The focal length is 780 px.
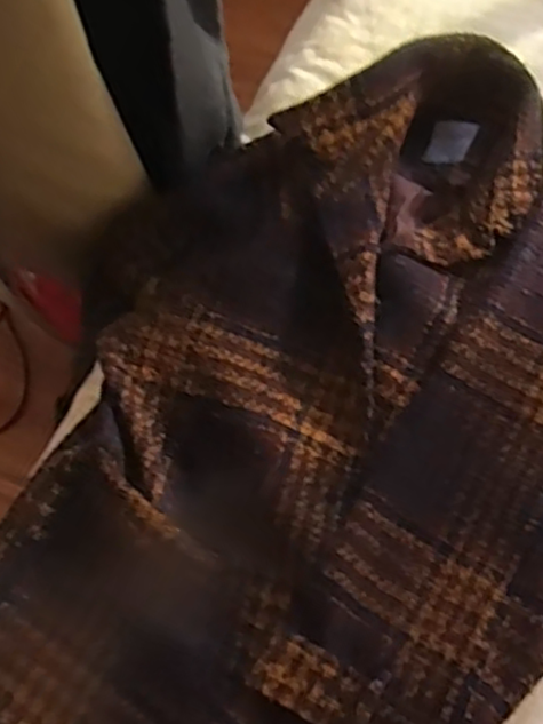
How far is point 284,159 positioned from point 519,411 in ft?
1.069

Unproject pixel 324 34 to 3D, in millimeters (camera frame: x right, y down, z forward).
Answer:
(61, -369, 869)

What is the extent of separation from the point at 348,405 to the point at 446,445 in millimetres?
97

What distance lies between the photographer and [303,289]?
0.733 meters

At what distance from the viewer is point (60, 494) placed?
2.256ft

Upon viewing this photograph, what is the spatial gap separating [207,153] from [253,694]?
1.608 feet

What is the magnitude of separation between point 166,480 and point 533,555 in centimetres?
30.7

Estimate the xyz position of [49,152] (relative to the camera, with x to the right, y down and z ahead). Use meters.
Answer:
(-0.195, -0.187, 0.716)

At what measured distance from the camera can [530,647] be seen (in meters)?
0.576

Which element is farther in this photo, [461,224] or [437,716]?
[461,224]

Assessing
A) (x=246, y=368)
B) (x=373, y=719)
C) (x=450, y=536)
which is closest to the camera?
(x=373, y=719)

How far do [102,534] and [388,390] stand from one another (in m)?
0.269

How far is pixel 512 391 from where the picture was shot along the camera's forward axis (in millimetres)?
665

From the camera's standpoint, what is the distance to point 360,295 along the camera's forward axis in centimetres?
68.8

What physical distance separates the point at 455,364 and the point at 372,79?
0.282 meters

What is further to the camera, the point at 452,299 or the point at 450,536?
the point at 452,299

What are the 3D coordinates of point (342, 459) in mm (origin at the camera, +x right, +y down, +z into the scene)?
(63, 85, 675)

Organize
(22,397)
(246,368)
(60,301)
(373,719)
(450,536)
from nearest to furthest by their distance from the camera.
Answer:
(373,719) < (450,536) < (246,368) < (60,301) < (22,397)

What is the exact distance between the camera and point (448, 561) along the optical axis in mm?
630

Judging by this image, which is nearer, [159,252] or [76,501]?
[76,501]

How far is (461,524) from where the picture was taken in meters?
0.634

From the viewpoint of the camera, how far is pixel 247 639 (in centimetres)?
63.5

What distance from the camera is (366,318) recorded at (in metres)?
0.682
